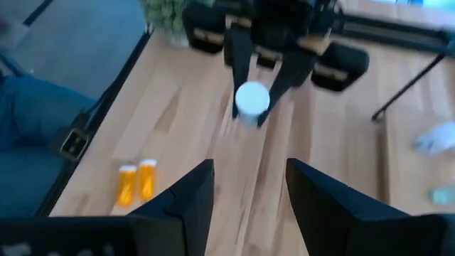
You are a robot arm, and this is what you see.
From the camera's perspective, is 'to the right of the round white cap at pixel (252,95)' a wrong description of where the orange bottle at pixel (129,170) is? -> yes
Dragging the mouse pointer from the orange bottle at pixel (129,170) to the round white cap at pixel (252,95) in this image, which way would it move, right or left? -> right
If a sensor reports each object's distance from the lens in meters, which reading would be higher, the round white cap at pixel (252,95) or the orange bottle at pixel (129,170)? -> the orange bottle
